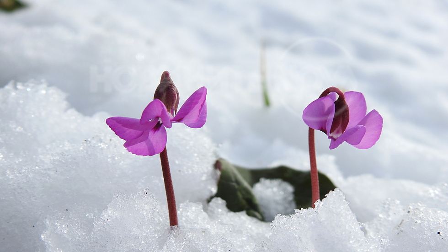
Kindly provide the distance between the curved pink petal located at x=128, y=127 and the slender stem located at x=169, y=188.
About 0.7 inches.
